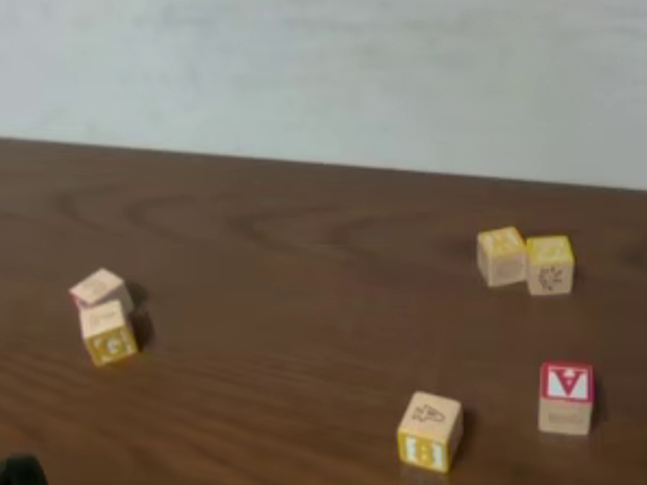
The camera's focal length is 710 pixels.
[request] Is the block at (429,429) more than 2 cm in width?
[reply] yes
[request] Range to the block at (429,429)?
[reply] approximately 40.1 cm
